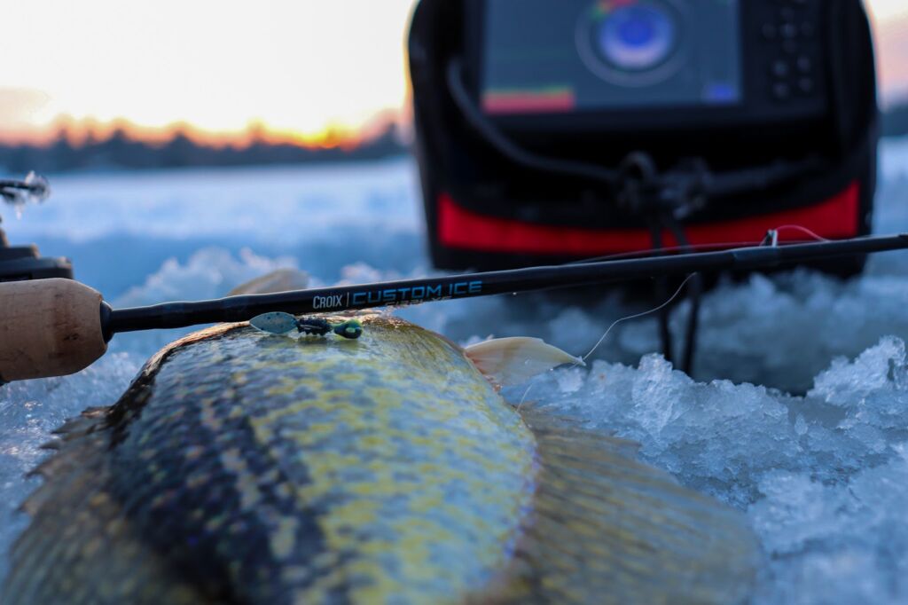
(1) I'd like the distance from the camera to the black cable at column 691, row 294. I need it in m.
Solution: approximately 0.528 metres
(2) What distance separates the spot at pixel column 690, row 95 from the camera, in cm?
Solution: approximately 72.3 centimetres
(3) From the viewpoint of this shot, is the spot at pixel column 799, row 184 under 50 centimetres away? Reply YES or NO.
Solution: NO
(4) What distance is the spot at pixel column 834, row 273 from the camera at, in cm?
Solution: approximately 68.1 centimetres
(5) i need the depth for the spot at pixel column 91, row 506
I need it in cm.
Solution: approximately 30.8 centimetres
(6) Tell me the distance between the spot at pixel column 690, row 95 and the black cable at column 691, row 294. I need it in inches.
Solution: approximately 9.5 inches
